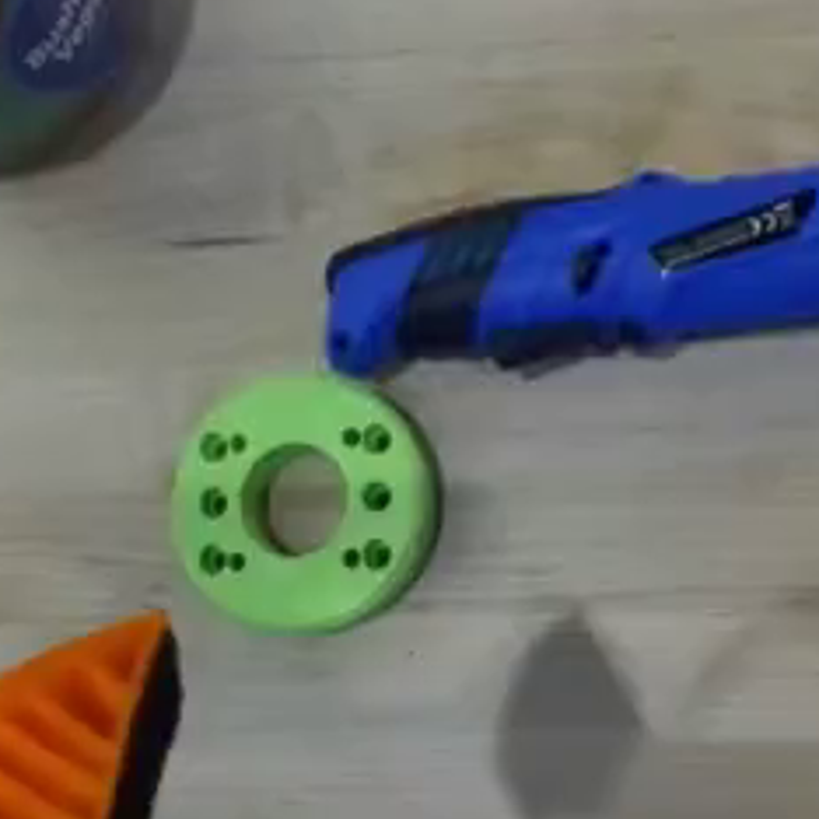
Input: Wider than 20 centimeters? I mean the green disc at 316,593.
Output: nope
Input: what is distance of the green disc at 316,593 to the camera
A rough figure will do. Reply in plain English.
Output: The green disc at 316,593 is at a depth of 42 centimeters.
